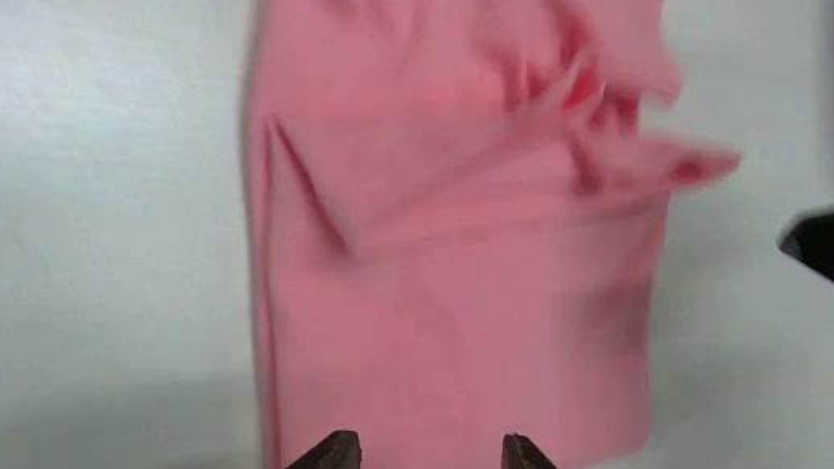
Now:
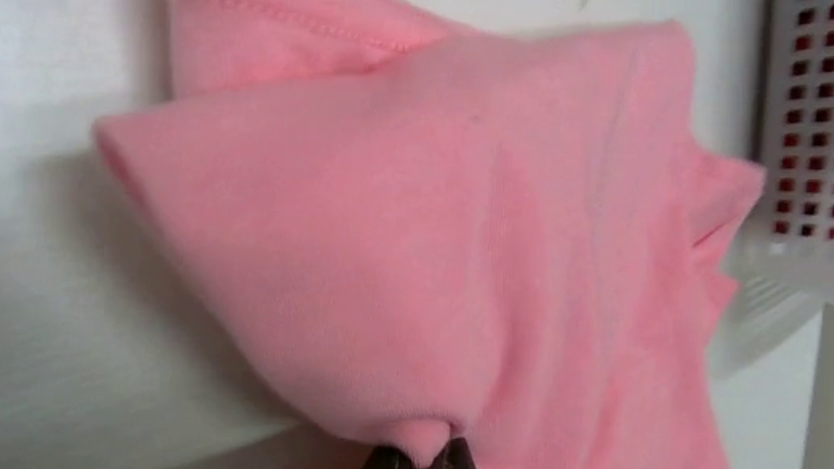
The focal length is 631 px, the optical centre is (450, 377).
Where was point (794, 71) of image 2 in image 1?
out of view
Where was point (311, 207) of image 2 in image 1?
out of view
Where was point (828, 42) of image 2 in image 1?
out of view
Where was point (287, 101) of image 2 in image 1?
out of view
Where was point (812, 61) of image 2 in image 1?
out of view
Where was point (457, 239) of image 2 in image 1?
out of view
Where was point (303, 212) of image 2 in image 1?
out of view
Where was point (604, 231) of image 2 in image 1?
out of view
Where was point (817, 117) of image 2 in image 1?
out of view
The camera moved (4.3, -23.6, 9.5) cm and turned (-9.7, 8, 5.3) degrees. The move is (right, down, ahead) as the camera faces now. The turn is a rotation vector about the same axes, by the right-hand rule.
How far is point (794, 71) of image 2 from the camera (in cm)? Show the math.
Same point in image 1: out of view, so can't triangulate
Depth ≈ 28.3 cm
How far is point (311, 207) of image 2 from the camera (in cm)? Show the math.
Same point in image 1: out of view, so can't triangulate
Depth ≈ 12.4 cm
